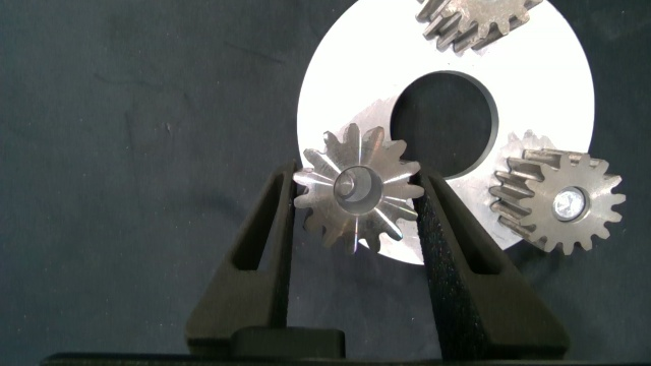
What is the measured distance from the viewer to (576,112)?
0.517 ft

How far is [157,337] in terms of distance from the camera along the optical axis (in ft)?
0.622

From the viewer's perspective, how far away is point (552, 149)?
0.490 feet

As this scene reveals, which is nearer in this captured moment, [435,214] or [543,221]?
[435,214]

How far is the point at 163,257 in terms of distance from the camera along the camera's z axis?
0.181 m

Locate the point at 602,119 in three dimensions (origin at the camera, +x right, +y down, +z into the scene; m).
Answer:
(0.140, -0.032, 0.165)

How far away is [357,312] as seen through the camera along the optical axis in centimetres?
18.6

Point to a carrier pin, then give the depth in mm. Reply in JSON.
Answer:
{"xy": [350, 185], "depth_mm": 109}

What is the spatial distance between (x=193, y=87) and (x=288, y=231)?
111mm

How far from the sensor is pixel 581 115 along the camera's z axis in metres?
0.158

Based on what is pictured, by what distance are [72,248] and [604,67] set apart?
11.59 inches

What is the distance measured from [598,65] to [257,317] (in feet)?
0.641

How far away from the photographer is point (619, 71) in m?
0.162

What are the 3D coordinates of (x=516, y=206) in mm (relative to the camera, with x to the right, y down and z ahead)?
(84, 11, 145)

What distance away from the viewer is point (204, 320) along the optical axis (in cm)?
6.7

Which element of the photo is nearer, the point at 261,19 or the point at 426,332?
the point at 261,19

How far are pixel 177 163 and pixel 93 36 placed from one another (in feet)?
0.245

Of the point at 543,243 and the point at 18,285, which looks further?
the point at 18,285
